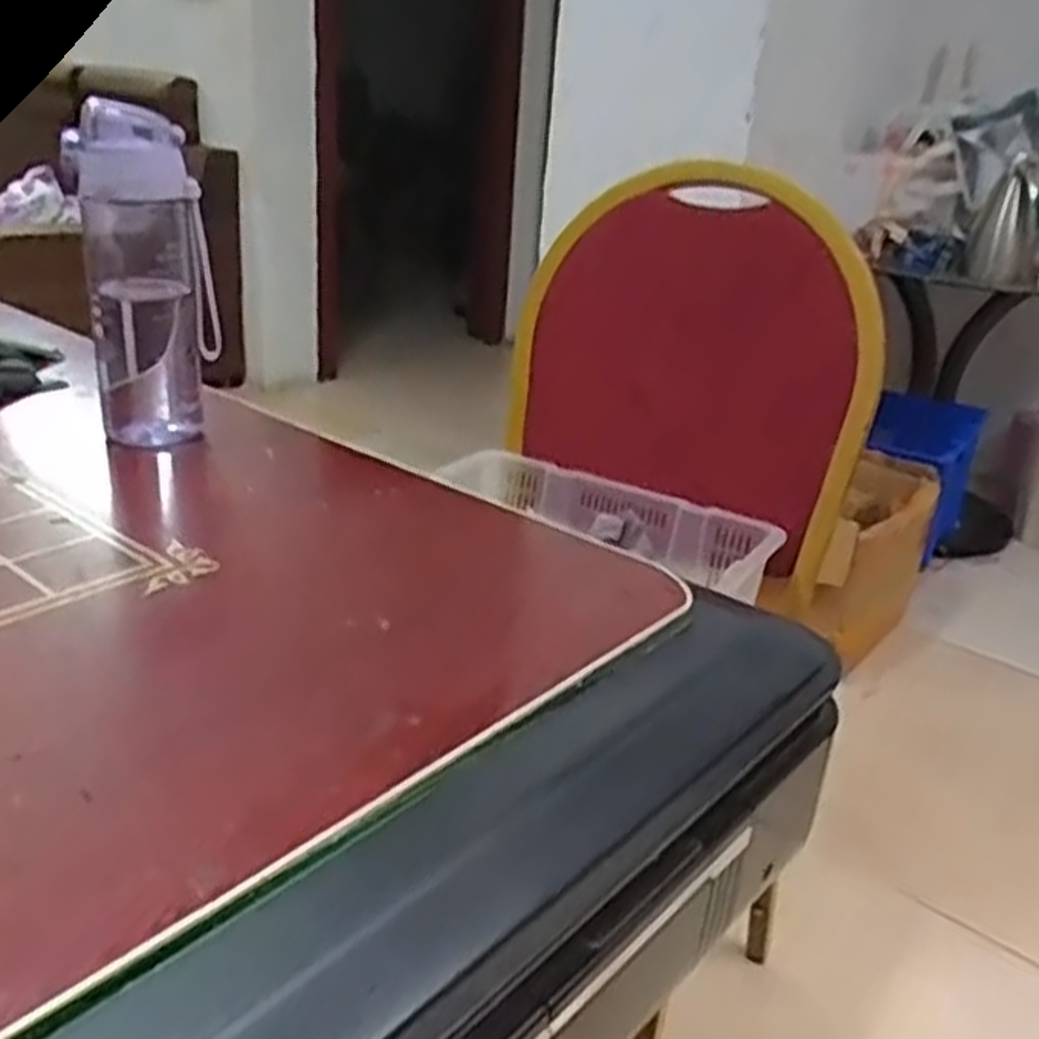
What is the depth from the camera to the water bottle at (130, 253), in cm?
70.5
